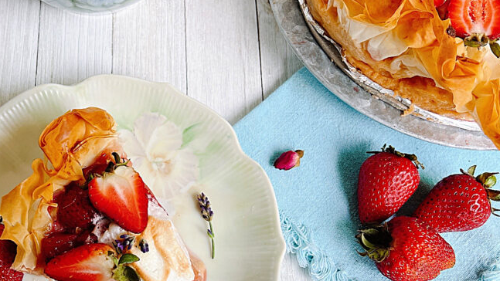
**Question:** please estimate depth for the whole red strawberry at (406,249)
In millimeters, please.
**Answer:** 481 mm

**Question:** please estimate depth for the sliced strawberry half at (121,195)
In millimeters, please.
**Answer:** 444 mm

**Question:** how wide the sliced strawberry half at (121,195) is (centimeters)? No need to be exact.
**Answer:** 3 cm

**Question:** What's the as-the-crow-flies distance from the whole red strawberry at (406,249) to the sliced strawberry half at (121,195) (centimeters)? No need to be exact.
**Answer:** 18 cm

